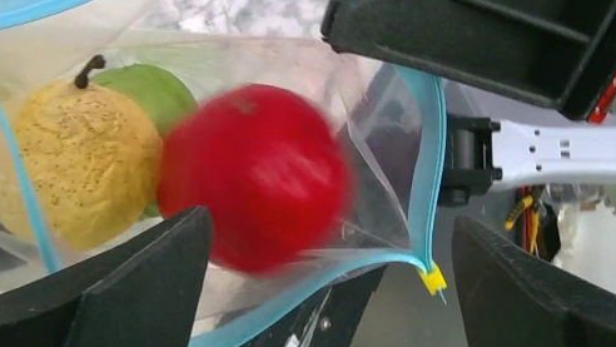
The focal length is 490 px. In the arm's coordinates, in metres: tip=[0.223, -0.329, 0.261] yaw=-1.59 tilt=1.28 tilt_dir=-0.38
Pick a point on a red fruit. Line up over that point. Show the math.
Red fruit: at (249, 178)
Where the gripper would land: (41, 255)
Error right in the picture: about 0.006 m
Error up in the picture: about 0.022 m
Picture right, in the arm's axes = (cos(yaw), sin(yaw)) = (cos(-1.59), sin(-1.59)) = (-0.019, -1.000)
Picture up, in the arm's axes = (-sin(yaw), cos(yaw)) = (1.000, -0.019)
Move = error right * picture right + error up * picture up = 0.006 * (-0.019, -1.000) + 0.022 * (1.000, -0.019) = (0.022, -0.006) m
New position = tip + move = (0.223, -0.329) + (0.022, -0.006) = (0.245, -0.335) m
Distance to move = sqrt(0.022^2 + (-0.006)^2) = 0.023 m
Already lined up (within 0.02 m)? 0.023 >= 0.02, so no
